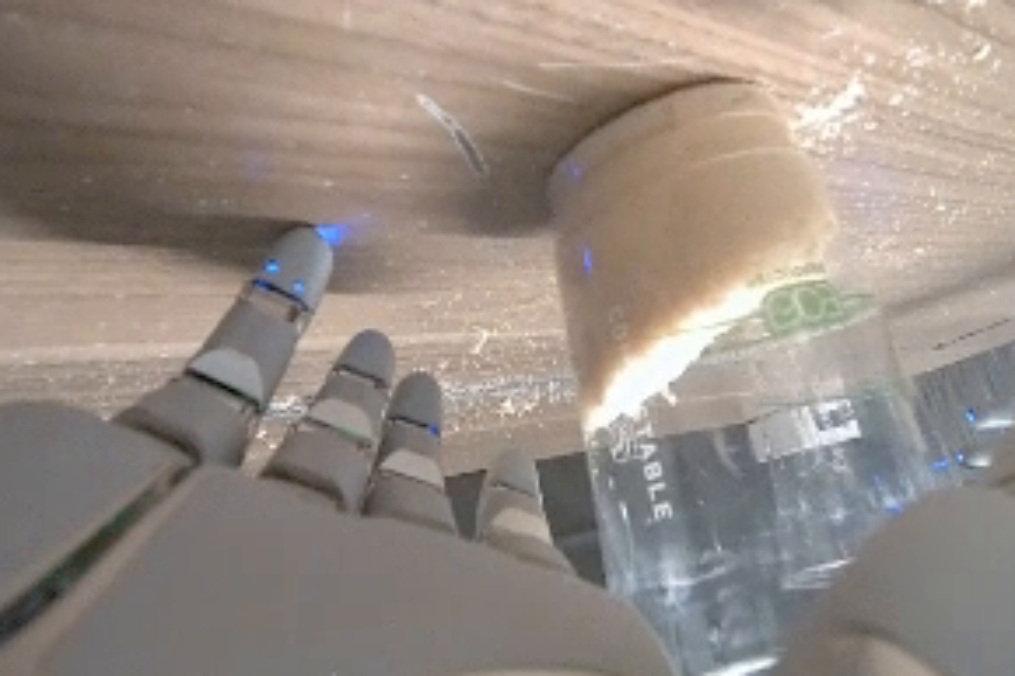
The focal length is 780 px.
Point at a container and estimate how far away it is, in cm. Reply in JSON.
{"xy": [743, 394], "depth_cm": 15.7}
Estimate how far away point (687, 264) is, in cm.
16.5
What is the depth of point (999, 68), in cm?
21.1
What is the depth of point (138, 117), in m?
0.133
